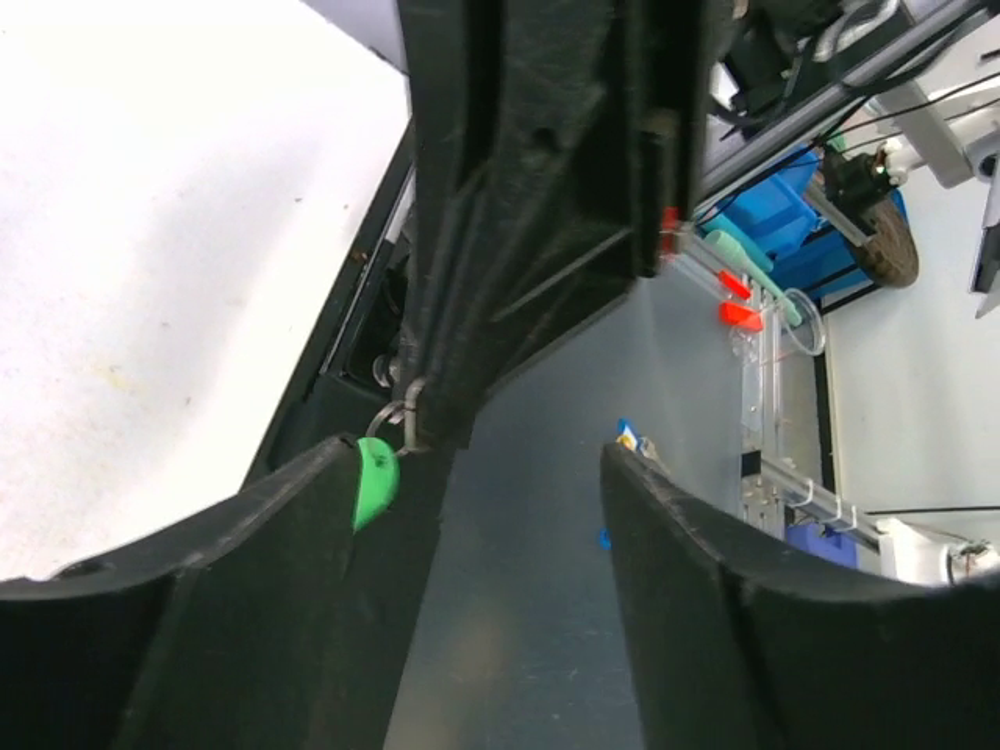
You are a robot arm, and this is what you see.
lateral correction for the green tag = Left
